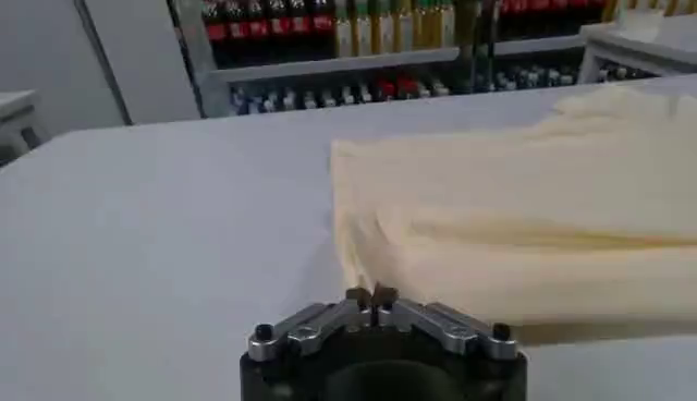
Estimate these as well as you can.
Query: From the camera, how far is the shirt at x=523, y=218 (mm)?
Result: 296
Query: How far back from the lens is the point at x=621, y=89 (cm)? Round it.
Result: 53
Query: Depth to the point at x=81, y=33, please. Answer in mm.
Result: 1684
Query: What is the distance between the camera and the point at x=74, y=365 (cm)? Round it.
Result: 22
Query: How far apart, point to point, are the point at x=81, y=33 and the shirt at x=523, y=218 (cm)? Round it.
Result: 214
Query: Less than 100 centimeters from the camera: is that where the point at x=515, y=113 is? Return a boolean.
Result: true
